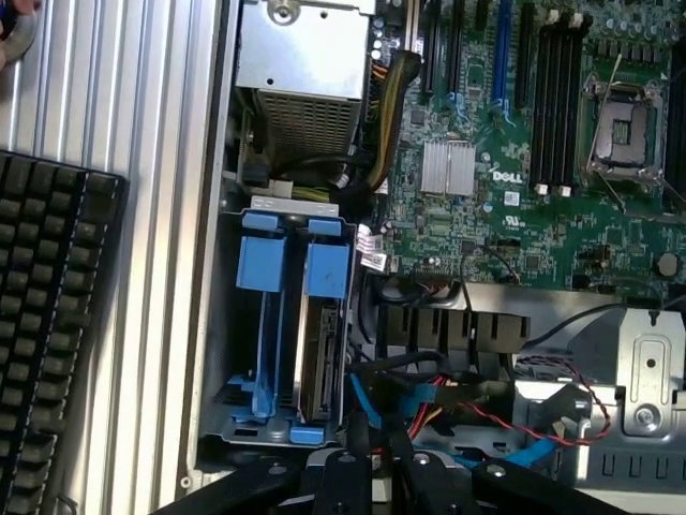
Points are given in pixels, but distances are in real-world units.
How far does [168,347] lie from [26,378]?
10.1 centimetres

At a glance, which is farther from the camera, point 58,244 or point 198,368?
point 58,244

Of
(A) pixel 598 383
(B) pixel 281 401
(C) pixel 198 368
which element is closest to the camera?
(C) pixel 198 368

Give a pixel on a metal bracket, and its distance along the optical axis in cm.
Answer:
(643, 387), 27.6 cm

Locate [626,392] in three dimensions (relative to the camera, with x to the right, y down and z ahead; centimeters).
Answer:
(18.8, 8.6, 27.5)

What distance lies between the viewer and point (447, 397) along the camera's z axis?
24.2 centimetres

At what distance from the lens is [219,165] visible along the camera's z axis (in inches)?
7.65

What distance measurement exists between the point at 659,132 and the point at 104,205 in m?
0.471

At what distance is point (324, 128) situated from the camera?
0.245m

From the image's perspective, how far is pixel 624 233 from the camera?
361mm

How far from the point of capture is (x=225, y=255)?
21.3 centimetres

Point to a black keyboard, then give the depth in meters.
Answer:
[48, 323], 0.322 meters

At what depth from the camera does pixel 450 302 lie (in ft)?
1.190

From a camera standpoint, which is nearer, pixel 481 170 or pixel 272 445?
pixel 272 445

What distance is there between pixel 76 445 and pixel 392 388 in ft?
0.928

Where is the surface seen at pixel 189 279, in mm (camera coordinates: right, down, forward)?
(-131, 15, 360)

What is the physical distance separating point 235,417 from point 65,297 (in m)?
0.185

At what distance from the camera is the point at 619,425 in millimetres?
276

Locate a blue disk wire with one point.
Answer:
(361, 398)

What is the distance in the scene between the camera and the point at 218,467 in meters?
0.197
